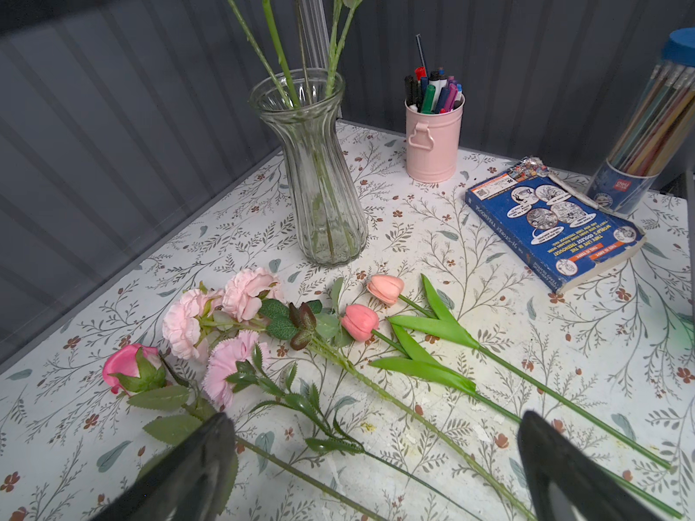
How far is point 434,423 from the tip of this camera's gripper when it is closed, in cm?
22.8

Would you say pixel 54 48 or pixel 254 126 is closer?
pixel 54 48

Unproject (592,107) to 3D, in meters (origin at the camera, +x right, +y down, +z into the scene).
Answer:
(0.404, -0.236, 0.446)

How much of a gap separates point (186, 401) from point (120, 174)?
0.349m

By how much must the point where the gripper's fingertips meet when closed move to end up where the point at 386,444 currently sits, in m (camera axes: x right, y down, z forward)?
(0.030, 0.116, 0.186)

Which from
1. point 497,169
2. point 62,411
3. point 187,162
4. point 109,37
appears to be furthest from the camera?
point 187,162

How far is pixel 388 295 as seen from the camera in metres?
0.352

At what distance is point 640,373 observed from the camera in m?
0.274

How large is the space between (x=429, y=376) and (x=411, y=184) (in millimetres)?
322

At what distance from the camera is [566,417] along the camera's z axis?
0.869ft

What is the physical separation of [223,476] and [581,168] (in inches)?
26.53

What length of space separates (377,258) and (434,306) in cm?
11.4

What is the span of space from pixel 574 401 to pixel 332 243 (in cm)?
31.1

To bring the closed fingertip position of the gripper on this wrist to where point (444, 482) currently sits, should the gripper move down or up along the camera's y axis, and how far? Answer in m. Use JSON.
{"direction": "down", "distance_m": 0.135}

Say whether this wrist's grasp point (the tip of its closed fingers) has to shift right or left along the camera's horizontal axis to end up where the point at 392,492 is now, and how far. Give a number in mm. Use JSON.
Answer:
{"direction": "right", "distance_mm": 32}

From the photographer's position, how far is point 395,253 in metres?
0.423

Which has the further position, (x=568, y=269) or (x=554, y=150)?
(x=554, y=150)

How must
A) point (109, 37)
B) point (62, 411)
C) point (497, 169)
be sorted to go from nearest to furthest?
point (62, 411), point (109, 37), point (497, 169)

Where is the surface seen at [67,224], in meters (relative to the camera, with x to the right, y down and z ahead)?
(-0.390, -0.047, 0.446)

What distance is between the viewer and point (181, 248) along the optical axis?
503mm

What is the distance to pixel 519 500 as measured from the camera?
0.237 m

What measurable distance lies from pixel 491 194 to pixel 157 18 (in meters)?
0.543

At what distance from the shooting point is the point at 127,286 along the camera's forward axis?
0.471 meters

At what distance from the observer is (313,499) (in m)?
0.266

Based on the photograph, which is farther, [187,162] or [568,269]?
[187,162]

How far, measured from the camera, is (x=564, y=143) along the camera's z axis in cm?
50.2

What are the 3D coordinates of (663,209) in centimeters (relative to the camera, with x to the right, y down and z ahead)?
(46.6, -7.1, 39.0)
